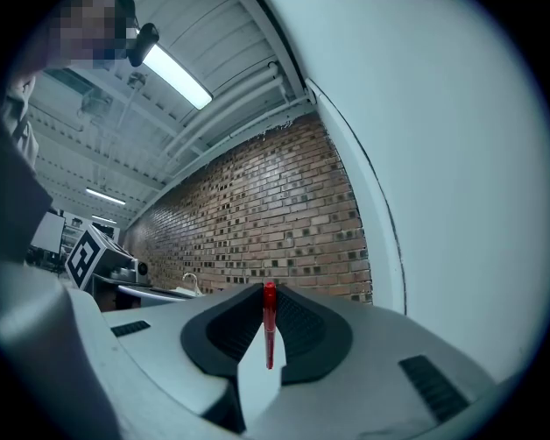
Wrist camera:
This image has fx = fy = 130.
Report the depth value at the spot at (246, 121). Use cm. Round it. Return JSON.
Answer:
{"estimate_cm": 153}
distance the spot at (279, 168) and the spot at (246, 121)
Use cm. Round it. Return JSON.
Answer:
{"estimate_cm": 110}
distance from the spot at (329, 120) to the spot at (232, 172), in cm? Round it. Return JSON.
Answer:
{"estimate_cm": 102}
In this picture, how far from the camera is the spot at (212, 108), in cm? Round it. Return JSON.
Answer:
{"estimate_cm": 106}
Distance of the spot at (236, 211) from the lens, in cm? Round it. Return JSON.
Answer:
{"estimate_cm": 114}
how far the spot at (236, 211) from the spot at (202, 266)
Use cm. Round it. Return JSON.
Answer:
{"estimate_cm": 63}
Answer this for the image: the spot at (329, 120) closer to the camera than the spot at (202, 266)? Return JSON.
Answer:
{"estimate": true}
